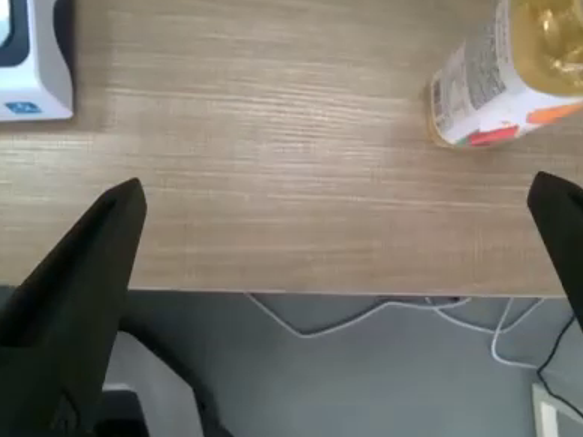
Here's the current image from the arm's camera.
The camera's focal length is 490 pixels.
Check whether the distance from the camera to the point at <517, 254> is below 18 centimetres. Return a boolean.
False

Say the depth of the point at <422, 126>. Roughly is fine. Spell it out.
Thirty-five centimetres

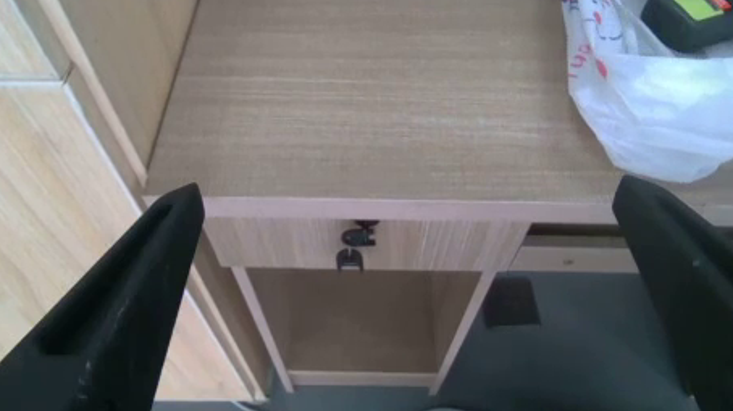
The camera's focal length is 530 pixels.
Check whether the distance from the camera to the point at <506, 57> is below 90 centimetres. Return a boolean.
True

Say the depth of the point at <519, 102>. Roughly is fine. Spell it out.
Forty-eight centimetres

